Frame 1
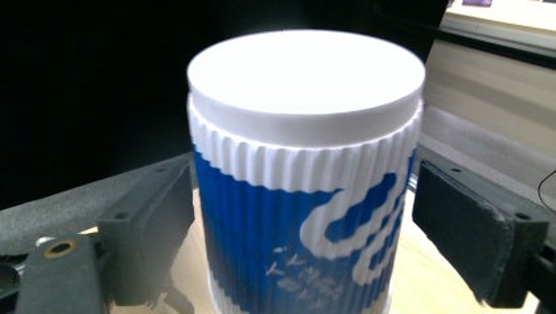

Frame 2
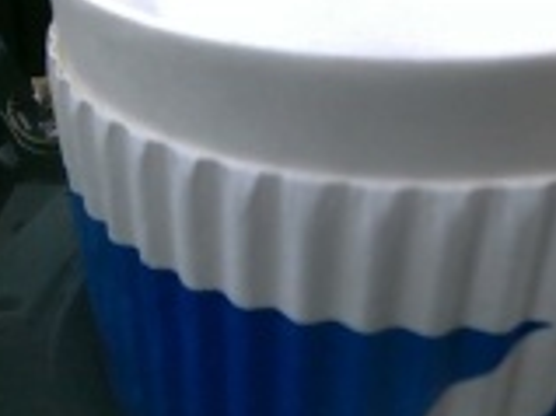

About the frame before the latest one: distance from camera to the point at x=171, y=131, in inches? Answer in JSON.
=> {"result_in": 40.6}
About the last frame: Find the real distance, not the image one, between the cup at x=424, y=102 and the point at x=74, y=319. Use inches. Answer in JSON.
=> {"result_in": 1.8}
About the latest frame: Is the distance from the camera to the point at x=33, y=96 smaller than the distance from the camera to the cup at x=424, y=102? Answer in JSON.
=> {"result": false}
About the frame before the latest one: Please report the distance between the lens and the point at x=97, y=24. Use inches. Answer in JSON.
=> {"result_in": 30.4}
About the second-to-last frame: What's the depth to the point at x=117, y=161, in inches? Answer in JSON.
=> {"result_in": 39.9}
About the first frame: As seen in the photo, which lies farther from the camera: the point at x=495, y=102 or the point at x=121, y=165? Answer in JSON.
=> {"result": "point at x=495, y=102"}
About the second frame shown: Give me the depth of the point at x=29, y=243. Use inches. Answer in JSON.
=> {"result_in": 3.3}
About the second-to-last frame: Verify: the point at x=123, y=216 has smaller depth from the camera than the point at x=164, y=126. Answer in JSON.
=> {"result": true}
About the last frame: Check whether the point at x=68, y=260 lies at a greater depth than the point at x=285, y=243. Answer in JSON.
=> {"result": true}
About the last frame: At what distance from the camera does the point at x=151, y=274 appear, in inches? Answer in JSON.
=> {"result_in": 2.3}
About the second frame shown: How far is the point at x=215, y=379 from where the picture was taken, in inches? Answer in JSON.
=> {"result_in": 2.4}
